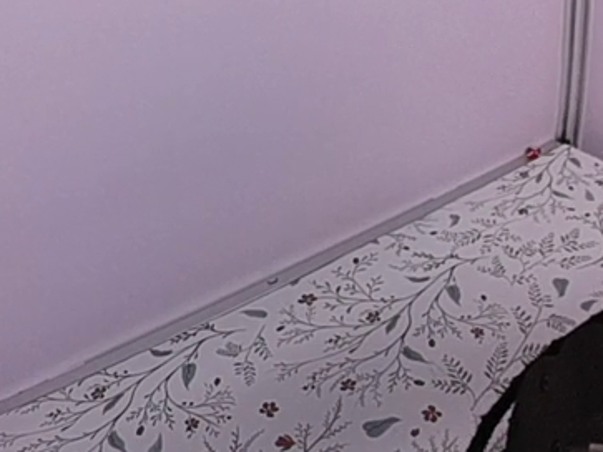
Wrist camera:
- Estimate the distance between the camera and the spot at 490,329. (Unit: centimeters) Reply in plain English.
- It's roughly 52.6 cm from the lens.
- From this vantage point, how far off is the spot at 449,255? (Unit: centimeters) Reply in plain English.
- Roughly 62.8 cm.
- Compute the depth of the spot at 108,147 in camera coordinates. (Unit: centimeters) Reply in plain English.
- Roughly 48.8 cm.
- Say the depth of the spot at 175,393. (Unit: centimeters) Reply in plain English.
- It's 51.1 cm away.
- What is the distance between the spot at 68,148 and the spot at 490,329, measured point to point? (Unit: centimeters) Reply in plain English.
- I'd say 42.8 cm.
